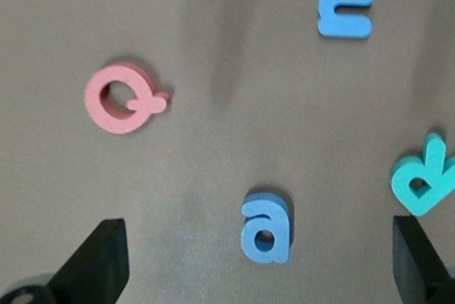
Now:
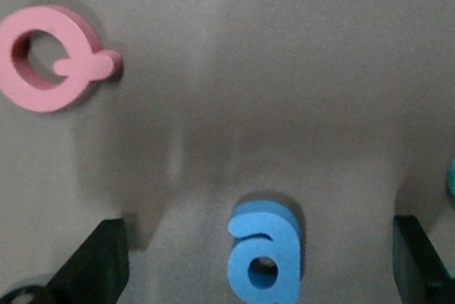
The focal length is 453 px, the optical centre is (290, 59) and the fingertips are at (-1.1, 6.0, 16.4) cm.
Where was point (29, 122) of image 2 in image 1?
[110, 140]
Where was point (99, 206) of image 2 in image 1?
[155, 195]
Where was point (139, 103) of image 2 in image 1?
[182, 127]
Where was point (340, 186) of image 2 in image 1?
[317, 183]
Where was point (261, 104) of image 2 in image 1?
[264, 128]
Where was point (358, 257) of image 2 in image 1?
[330, 231]
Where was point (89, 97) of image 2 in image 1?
[150, 123]
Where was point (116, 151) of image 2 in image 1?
[167, 158]
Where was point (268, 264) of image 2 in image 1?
[268, 235]
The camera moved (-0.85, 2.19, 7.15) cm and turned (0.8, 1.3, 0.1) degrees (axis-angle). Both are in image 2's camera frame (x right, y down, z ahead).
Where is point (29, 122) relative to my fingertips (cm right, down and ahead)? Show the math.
Match in image 1: (110, 140)
Lens distortion: small
Without the rotation = (110, 140) rotated by (-0.8, -1.3, -0.1) degrees = (98, 148)
Shift in x = 98 - 29 = 69 px
Pixels from centre = 98 - 290 = -192 px
Depth = (focal length · move right - pixels from centre · move ahead) / shift = (453 · (-0.85) - (-192) · 7.15) / 69 = (-385.05 - (-1372.8)) / 69 = 987.75 / 69 = 14.3 cm
Right of the camera = (x - centre x) · depth / focal length = (29 - 290) · 14.3 / 453 = -8.2 cm
Down from the camera = (y - centre y) · depth / focal length = (122 - 59) · 14.3 / 453 = 2.0 cm
From the fingertips = (right, down, depth) - fingertips = (-8.2, 2.0, 14.3) - (-1.1, 6.0, 16.4) = (-7.1, -4.0, -2.1) cm
Between the fingers? no
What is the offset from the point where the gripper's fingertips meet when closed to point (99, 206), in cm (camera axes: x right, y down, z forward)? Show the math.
Match in image 1: (155, 195)
Lens distortion: small
Without the rotation = (155, 195) rotated by (-0.8, -1.3, -0.1) degrees = (143, 203)
Shift in x = 143 - 99 = 44 px
Pixels from centre = 143 - 290 = -147 px
Depth = (focal length · move right - pixels from centre · move ahead) / shift = (453 · (-0.85) - (-147) · 7.15) / 44 = (-385.05 - (-1051.05)) / 44 = 666 / 44 = 15.1 cm
Right of the camera = (x - centre x) · depth / focal length = (99 - 290) · 15.1 / 453 = -6.4 cm
Down from the camera = (y - centre y) · depth / focal length = (206 - 59) · 15.1 / 453 = 4.9 cm
From the fingertips = (right, down, depth) - fingertips = (-6.4, 4.9, 15.1) - (-1.1, 6.0, 16.4) = (-5.3, -1.1, -1.3) cm
Between the fingers? no
